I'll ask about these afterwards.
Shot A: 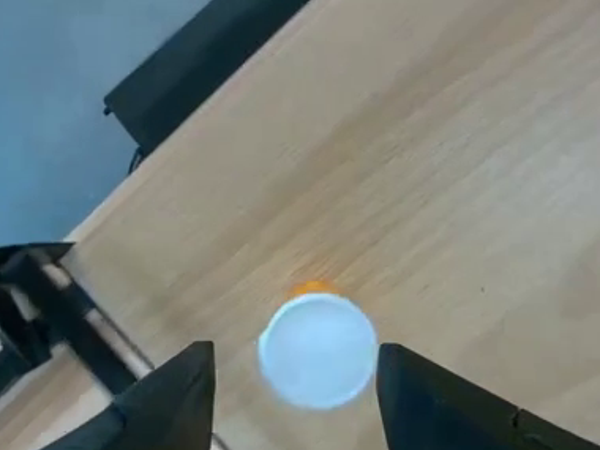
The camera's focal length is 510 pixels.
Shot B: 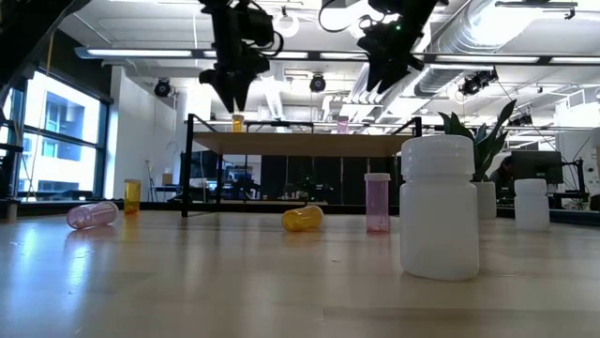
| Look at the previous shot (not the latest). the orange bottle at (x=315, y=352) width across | 2.7 centimetres. |
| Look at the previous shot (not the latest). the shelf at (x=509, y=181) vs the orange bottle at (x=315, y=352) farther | The shelf. |
